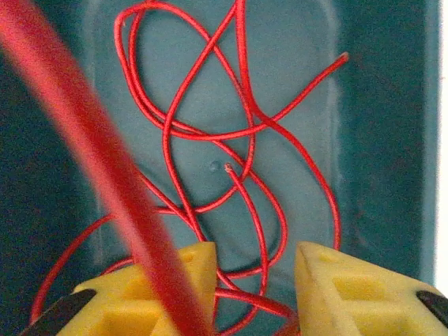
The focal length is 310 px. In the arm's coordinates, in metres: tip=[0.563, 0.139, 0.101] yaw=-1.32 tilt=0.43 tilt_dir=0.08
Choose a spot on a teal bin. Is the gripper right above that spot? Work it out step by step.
Teal bin: at (366, 126)
Where the gripper would land: (244, 205)
Offset right in the picture ≈ 0.057 m
Offset up in the picture ≈ 0.041 m
Picture right, in the arm's axes = (cos(yaw), sin(yaw)) = (cos(-1.32), sin(-1.32)) = (0.248, -0.969)
Picture up, in the arm's axes = (-sin(yaw), cos(yaw)) = (0.969, 0.248)
Move = offset right × picture right + offset up × picture up = 0.057 × (0.248, -0.969) + 0.041 × (0.969, 0.248) = (0.054, -0.045) m
New position = tip + move = (0.563, 0.139) + (0.054, -0.045) = (0.617, 0.094) m
Length of the move = √(0.054² + (-0.045)²) = 0.070 m
Lined up (within 0.02 m)? 0.070 ≥ 0.02, so no
